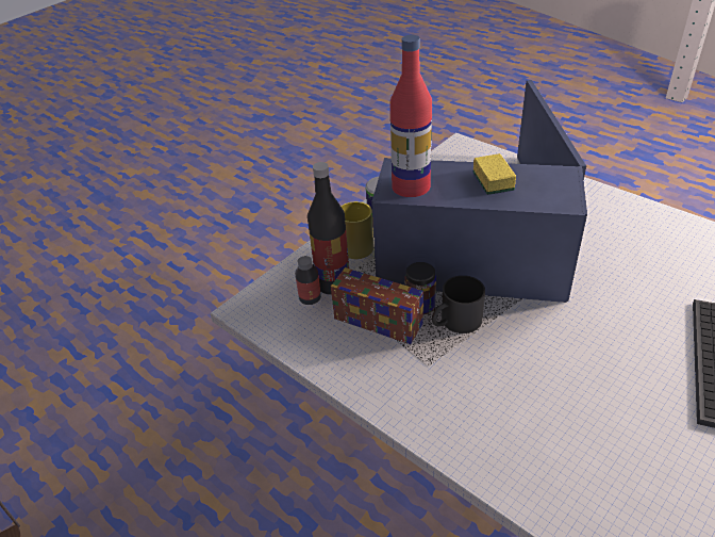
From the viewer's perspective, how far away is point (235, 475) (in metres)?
1.855

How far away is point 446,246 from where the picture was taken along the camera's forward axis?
1.322 metres

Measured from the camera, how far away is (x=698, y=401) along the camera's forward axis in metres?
1.154

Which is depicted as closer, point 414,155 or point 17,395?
point 414,155

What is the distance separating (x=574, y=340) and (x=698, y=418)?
0.248 meters

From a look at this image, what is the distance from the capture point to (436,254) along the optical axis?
4.396ft

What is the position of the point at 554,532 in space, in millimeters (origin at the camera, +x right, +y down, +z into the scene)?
(297, 397, 1005)

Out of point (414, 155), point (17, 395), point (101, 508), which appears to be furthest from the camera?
point (17, 395)

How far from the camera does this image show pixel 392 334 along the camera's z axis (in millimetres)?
1305

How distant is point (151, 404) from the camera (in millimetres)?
2059

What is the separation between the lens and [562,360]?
1.251 meters

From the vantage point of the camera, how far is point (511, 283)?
1.356 meters

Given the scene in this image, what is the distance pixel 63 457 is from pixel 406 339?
1.236 meters

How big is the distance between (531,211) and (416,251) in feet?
0.794

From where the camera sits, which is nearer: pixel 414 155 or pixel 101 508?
pixel 414 155

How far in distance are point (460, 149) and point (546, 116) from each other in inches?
13.80

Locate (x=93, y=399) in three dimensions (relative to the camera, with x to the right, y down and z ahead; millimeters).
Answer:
(-851, 420, 2087)

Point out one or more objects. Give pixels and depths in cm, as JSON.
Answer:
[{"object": "mug", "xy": [461, 312], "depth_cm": 127.6}, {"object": "jar", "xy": [422, 282], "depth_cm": 129.5}]
